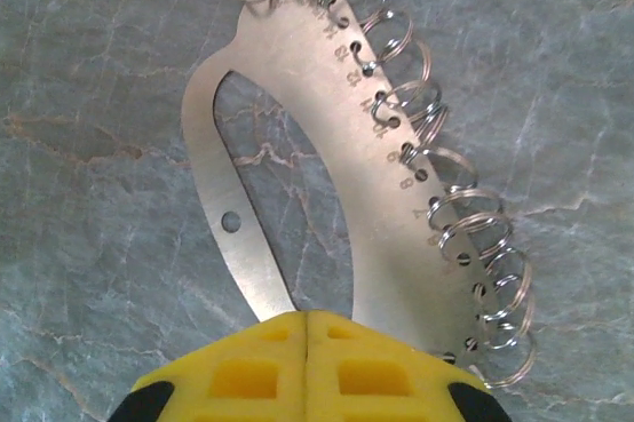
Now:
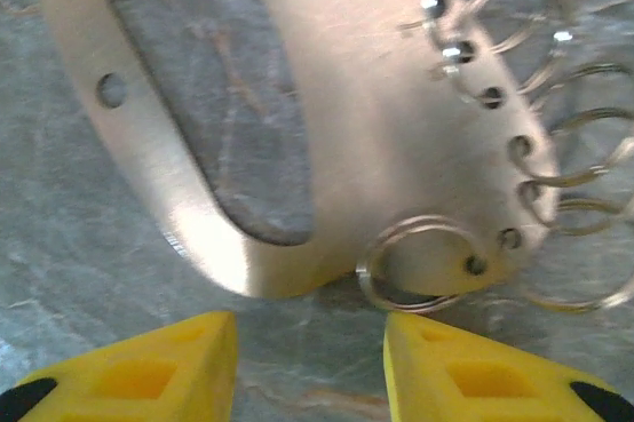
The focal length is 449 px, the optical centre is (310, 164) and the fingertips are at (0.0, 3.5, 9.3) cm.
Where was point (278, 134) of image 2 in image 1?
[335, 262]
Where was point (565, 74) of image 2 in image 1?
[505, 250]
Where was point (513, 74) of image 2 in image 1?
[476, 246]
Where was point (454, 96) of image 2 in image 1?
[441, 256]
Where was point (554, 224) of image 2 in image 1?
[495, 338]
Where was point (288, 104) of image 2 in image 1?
[342, 245]
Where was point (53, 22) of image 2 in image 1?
[196, 172]
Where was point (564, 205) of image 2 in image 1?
[500, 327]
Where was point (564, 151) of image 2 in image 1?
[503, 295]
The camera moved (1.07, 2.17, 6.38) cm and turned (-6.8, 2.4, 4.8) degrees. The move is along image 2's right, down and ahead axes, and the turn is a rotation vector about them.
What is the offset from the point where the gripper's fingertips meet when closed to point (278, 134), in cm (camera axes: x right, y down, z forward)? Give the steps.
In image 1: (335, 262)
Lens distortion: small
Corrected for the turn = (335, 262) rotated by (6.8, -2.4, -4.8) degrees = (322, 206)
Shift in y = 206 - 134 = 72 px
Pixels from centre = 206 - 164 = 42 px
Depth = (focal length · move down - pixels from centre · move ahead) / shift = (449 · 2.17 - 42 · 6.38) / 72 = (974.33 - 267.96) / 72 = 706.37 / 72 = 9.8 cm
Right of the camera = (x - centre x) · depth / focal length = (278 - 310) · 9.8 / 449 = -0.7 cm
Down from the camera = (y - centre y) · depth / focal length = (134 - 164) · 9.8 / 449 = -0.7 cm
Offset = (right, down, depth) - fingertips = (-0.7, -0.7, 9.8) - (0.0, 3.5, 9.3) = (-0.7, -4.2, 0.5) cm
Between the fingers? no
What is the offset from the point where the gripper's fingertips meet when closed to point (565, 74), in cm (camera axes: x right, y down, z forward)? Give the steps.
In image 1: (505, 250)
Lens distortion: small
Corrected for the turn = (505, 250) rotated by (6.8, -2.4, -4.8) degrees = (485, 180)
Shift in y = 180 - 74 = 106 px
Pixels from centre = 180 - 164 = 16 px
Depth = (focal length · move down - pixels from centre · move ahead) / shift = (449 · 2.17 - 16 · 6.38) / 106 = (974.33 - 102.08) / 106 = 872.25 / 106 = 8.2 cm
Right of the camera = (x - centre x) · depth / focal length = (565 - 310) · 8.2 / 449 = 4.7 cm
Down from the camera = (y - centre y) · depth / focal length = (74 - 164) · 8.2 / 449 = -1.6 cm
Offset = (right, down, depth) - fingertips = (4.7, -1.6, 8.2) - (0.0, 3.5, 9.3) = (4.7, -5.1, -1.1) cm
Between the fingers? no
